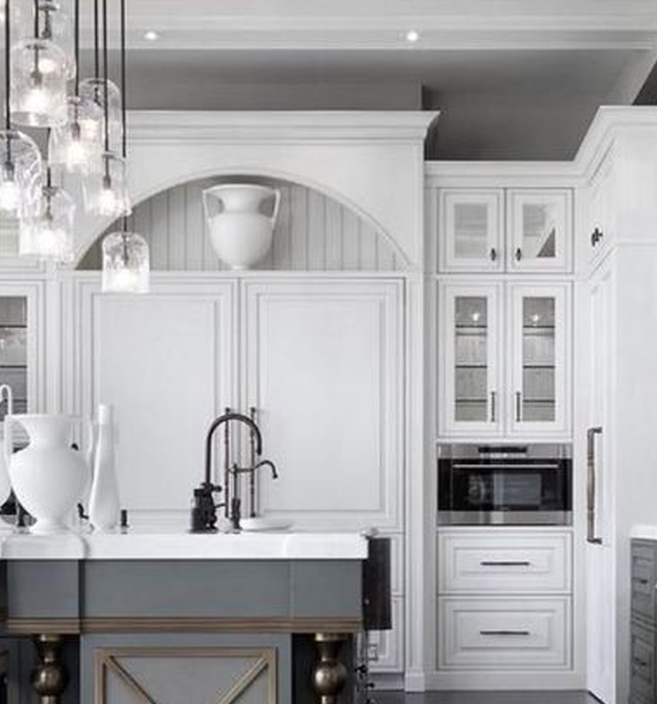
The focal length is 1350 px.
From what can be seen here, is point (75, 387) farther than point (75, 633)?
Yes

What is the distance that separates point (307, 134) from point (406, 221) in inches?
26.1

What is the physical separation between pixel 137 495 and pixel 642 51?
3.28 meters

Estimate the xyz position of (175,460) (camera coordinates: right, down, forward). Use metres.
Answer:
(-0.76, 0.54, 6.73)

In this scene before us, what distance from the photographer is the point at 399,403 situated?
265 inches

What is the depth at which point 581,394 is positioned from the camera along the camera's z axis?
6.79 m

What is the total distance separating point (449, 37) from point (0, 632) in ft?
13.0

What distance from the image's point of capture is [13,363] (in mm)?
6963

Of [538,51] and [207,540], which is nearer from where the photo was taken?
[207,540]

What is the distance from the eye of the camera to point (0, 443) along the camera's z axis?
3875 mm

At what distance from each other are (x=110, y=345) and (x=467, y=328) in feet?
5.94

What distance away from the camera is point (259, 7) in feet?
21.0

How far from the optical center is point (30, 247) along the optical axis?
13.2ft

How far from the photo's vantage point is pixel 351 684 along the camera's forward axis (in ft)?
11.6

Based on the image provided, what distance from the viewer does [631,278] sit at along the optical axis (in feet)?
19.5

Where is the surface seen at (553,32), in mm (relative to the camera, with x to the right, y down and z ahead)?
(1063, -1506, 6388)

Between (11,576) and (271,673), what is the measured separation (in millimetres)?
674

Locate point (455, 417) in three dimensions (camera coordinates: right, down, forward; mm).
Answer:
(645, 331, 6842)

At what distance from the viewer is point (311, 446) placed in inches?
265

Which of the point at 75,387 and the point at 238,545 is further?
the point at 75,387

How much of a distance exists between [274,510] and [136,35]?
2393mm
